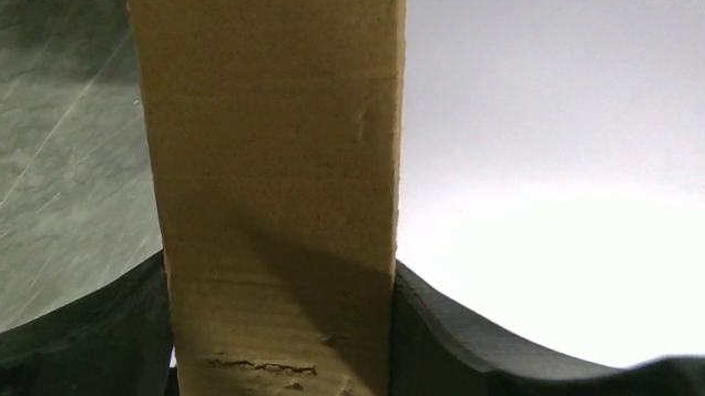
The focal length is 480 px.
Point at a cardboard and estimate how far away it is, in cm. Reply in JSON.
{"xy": [269, 12], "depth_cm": 9.9}
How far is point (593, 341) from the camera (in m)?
0.690
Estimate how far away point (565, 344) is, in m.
0.697
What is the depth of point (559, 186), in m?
0.661
